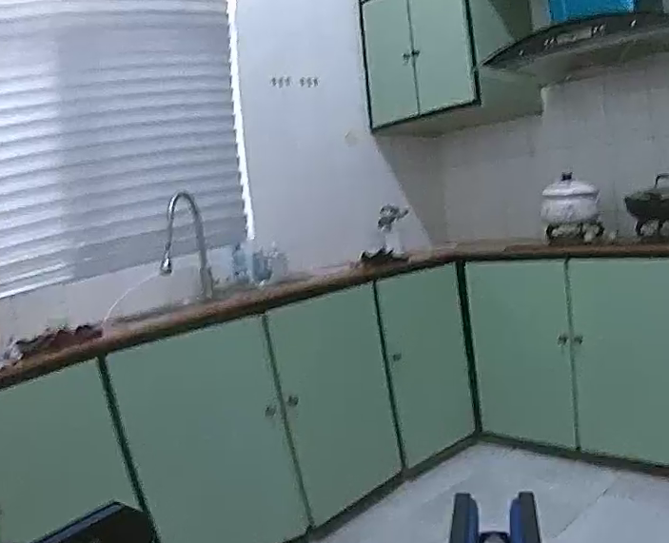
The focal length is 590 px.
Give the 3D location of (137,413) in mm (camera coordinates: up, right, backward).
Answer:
(-346, -537, -1460)

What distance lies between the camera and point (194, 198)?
84.80 inches

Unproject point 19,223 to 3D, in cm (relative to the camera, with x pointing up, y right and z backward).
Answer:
(20.2, -108.0, -176.9)

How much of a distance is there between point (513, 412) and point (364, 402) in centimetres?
63.5

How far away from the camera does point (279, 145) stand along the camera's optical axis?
93.54 inches

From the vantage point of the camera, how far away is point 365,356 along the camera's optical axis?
6.237 ft

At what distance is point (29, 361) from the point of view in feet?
4.38

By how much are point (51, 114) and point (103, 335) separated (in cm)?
87.7

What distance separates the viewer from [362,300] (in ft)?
6.29

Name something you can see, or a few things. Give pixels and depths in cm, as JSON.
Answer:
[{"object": "sink tap", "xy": [205, 268], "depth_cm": 202.4}]

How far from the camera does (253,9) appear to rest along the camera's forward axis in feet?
7.52

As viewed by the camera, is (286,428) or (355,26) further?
(355,26)

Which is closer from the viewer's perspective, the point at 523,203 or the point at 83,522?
the point at 83,522

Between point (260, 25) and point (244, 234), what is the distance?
0.89m

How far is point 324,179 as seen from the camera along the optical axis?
2.50 meters

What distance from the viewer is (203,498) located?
153.7 cm

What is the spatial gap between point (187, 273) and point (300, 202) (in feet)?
1.88

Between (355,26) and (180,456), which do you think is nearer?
(180,456)
